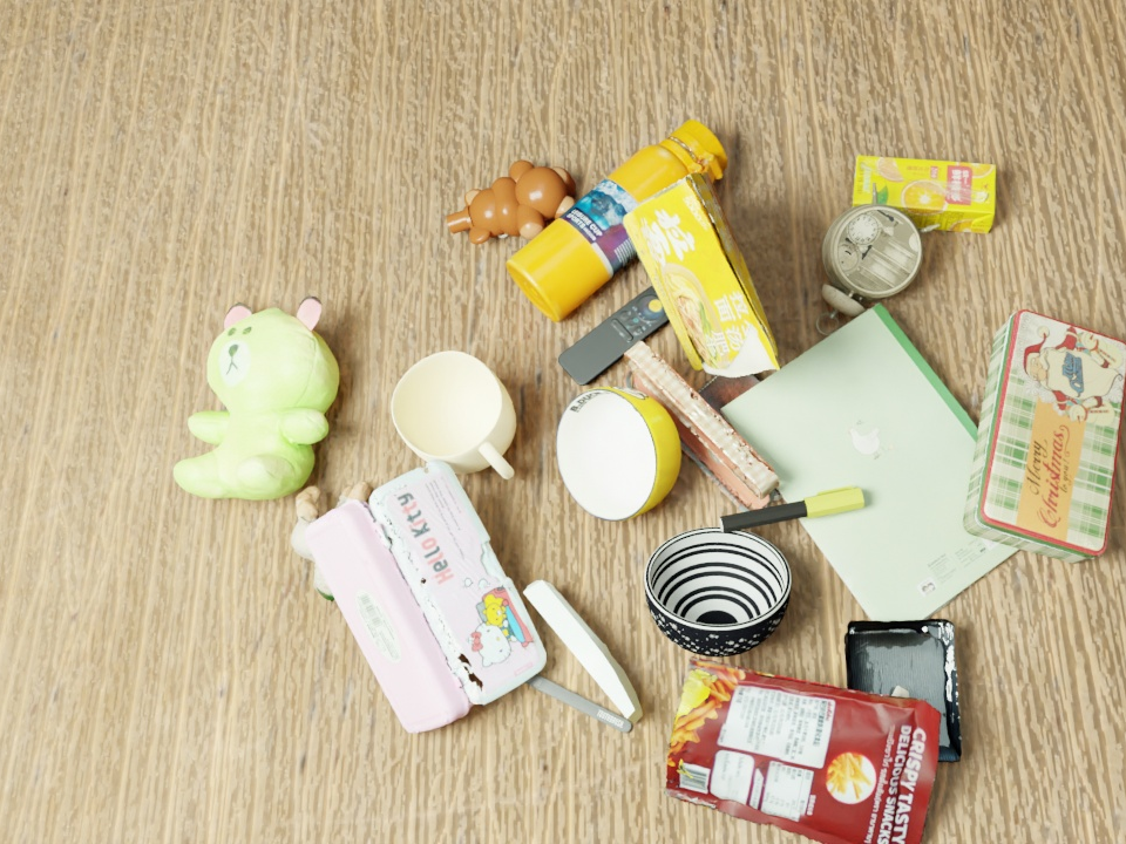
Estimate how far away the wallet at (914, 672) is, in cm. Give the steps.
Edge pixels: (939, 620), (940, 761)
Actual size ~ 11.6 cm
Apparent size = sqrt((940 - 939)**2 + (761 - 620)**2) = 141 px
Focal length ~ 1080 px
Depth = focal length * actual size / apparent size = 1080 * 11.6 / 141 = 88.9 cm
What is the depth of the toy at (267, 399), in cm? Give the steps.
Edge pixels: (308, 297), (249, 500)
Actual size ~ 19.4 cm
Apparent size = sqrt((308 - 249)**2 + (500 - 297)**2) = 211 px
Depth = focal length * actual size / apparent size = 1080 * 19.4 / 211 = 99.3 cm
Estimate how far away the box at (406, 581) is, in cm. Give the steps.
Edge pixels: (363, 488), (484, 704)
Actual size ~ 20.4 cm
Apparent size = sqrt((484 - 363)**2 + (704 - 488)**2) = 248 px
Depth = focal length * actual size / apparent size = 1080 * 20.4 / 248 = 88.8 cm
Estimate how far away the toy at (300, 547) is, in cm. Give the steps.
Edge pixels: (365, 482), (325, 598)
Actual size ~ 10.8 cm
Apparent size = sqrt((365 - 325)**2 + (598 - 482)**2) = 123 px
Depth = focal length * actual size / apparent size = 1080 * 10.8 / 123 = 94.8 cm
